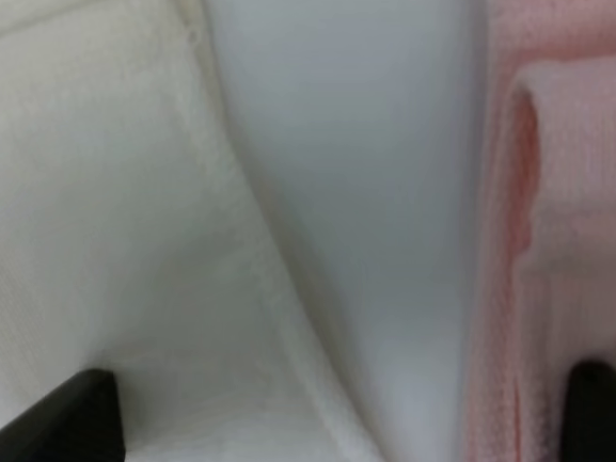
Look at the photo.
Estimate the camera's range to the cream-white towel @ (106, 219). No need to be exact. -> Roughly 11 cm.
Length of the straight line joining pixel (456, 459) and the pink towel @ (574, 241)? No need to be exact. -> About 5 cm, straight-line.
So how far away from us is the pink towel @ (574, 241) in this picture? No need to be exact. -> Depth: 10 cm.
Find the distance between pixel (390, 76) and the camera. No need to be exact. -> 10 cm, roughly.
